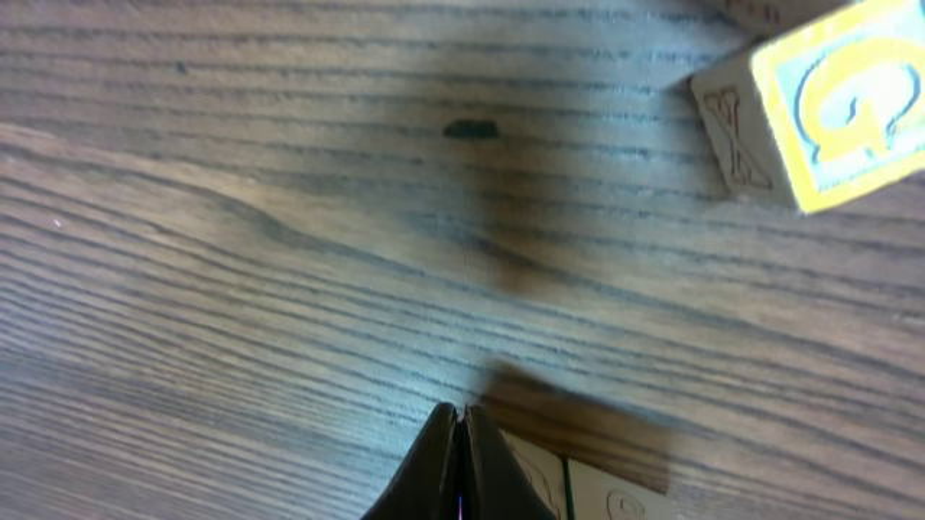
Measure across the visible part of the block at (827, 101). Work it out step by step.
Actual span ≈ 2.9 cm
Edges: (798, 29), (865, 192)
Span in the image = √((865 - 798)² + (192 - 29)²) = 176 px
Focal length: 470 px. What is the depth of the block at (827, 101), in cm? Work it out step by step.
Depth = focal length × actual span / span in the image = 470 × 2.9 / 176 = 7.7 cm
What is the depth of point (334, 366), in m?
0.137
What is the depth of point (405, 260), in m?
0.126
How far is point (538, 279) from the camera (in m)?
0.121
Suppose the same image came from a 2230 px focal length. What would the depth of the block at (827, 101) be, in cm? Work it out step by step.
Depth = focal length × actual span / span in the image = 2230 × 2.9 / 176 = 36.7 cm
